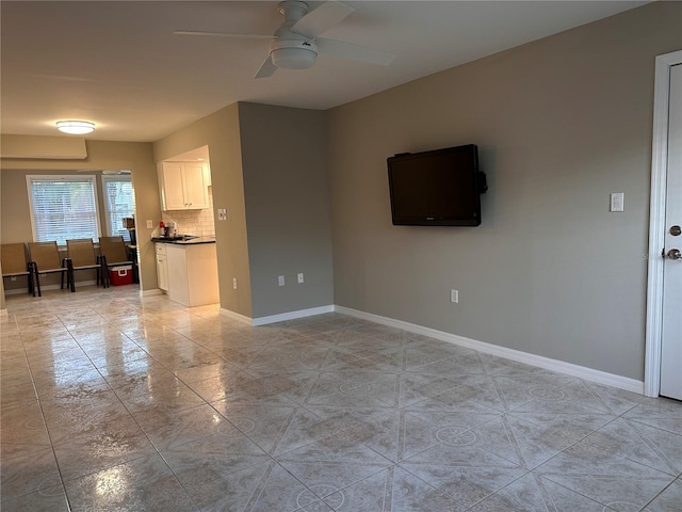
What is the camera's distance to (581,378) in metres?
3.18

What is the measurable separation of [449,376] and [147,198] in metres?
5.60

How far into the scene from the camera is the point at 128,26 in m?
2.67

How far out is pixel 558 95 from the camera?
10.3 ft

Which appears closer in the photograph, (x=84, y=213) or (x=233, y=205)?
(x=233, y=205)

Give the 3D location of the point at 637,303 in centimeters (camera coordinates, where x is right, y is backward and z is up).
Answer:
(187, -288, -30)

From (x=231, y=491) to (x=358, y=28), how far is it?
270 cm

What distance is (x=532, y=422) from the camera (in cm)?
260

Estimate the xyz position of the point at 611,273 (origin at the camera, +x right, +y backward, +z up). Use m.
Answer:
(1.77, -2.98, -0.11)

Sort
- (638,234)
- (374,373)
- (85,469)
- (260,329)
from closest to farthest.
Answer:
(85,469), (638,234), (374,373), (260,329)

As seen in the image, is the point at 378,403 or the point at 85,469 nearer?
the point at 85,469

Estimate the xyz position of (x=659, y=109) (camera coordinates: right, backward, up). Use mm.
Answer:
(1866, -2678, 860)

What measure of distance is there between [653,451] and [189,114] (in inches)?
201

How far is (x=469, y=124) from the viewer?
375cm

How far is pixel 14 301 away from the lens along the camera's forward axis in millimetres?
7254

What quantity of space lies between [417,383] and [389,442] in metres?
0.84

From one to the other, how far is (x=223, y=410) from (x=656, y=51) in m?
3.40

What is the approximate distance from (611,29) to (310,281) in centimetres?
368

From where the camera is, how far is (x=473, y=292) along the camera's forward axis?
3875mm

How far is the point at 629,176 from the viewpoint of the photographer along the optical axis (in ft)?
9.33

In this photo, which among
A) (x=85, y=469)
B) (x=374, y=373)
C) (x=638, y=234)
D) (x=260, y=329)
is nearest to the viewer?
(x=85, y=469)

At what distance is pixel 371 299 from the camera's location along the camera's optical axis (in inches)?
197
